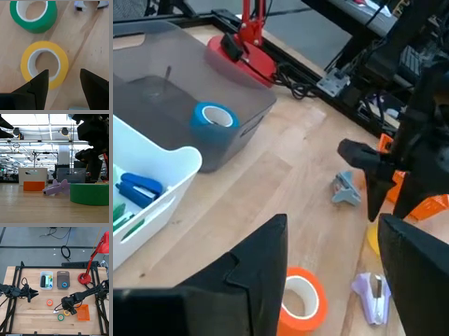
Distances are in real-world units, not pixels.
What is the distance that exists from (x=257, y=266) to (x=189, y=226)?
0.862 ft

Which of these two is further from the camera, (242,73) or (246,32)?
(246,32)

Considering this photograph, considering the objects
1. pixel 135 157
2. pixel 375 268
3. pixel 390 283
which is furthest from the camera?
pixel 375 268

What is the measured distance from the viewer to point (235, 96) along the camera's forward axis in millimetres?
445

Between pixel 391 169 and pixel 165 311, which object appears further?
pixel 391 169

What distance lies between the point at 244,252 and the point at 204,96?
0.42m

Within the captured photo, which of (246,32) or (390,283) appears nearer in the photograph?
(390,283)

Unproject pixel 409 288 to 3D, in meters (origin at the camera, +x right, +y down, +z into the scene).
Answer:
(0.035, 0.033, 0.079)

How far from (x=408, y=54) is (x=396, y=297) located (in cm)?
108.8

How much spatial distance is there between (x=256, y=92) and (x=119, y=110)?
0.17m

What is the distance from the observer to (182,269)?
27.9 centimetres

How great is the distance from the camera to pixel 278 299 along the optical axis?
87mm

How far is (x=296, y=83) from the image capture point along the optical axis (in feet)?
2.04

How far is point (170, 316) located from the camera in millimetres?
37

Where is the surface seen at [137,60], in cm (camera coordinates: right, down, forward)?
(-19.3, -14.5, 42.4)

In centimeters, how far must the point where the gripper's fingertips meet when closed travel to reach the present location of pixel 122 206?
23.4

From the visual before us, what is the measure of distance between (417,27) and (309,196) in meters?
0.39

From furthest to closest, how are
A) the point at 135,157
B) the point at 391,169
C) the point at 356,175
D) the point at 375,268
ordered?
the point at 356,175 → the point at 375,268 → the point at 391,169 → the point at 135,157

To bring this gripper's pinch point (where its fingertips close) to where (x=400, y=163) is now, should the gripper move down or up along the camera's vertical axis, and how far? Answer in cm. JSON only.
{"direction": "up", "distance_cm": 2.5}

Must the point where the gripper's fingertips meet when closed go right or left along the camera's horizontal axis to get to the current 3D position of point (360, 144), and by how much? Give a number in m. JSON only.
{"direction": "right", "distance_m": 0.075}

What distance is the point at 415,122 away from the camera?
13.07 inches

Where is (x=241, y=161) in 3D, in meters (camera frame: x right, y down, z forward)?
(-0.053, -0.009, 0.419)

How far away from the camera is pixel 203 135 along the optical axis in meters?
0.33

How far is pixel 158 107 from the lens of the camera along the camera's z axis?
1.096 feet

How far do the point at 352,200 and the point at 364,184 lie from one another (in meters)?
0.08

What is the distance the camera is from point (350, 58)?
0.84 m

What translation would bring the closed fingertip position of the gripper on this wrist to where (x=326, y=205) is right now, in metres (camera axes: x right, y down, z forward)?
(0.047, 0.034, 0.323)
